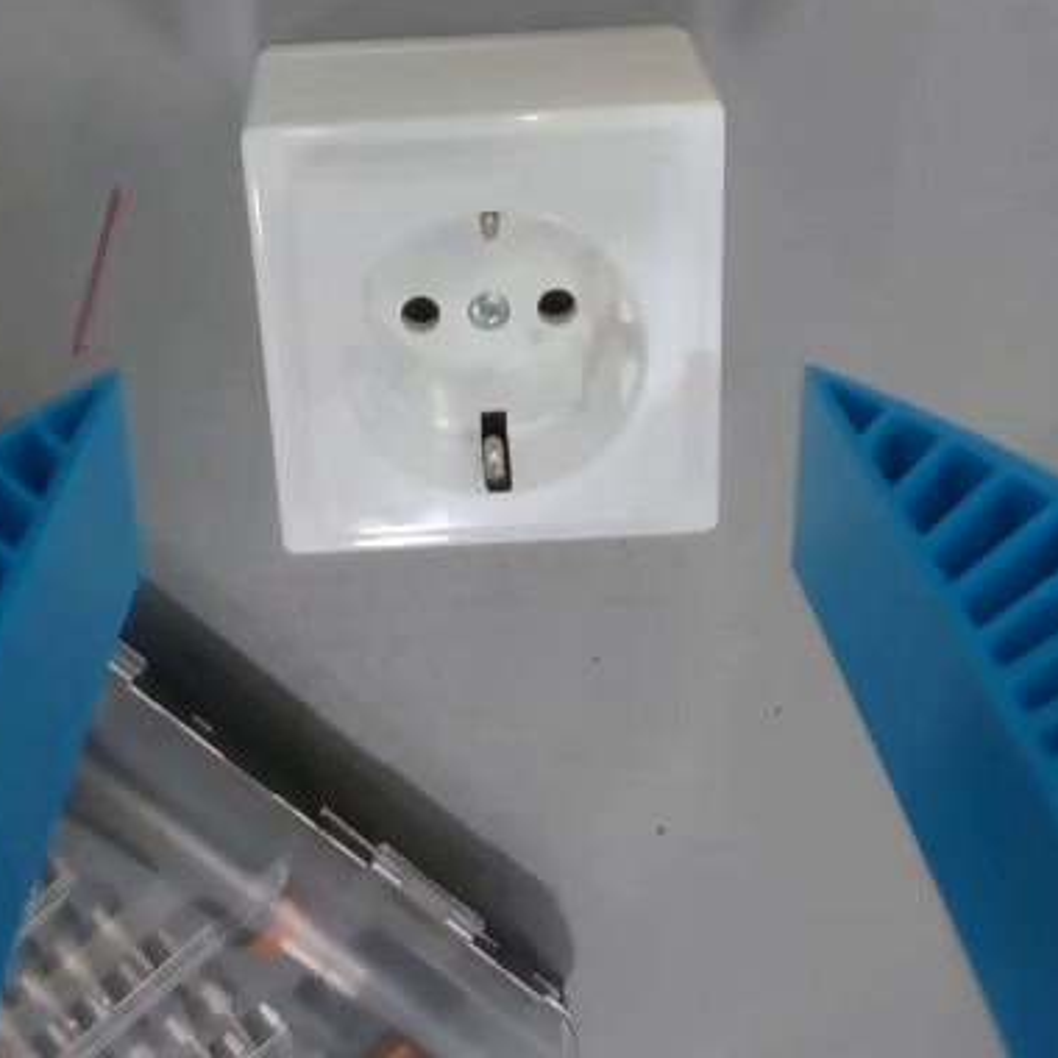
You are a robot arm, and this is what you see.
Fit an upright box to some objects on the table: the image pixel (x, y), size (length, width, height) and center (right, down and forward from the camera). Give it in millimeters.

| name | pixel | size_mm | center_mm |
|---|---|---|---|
| white power socket | [488, 271] | [61, 59, 49] | [-6, -37, 239] |

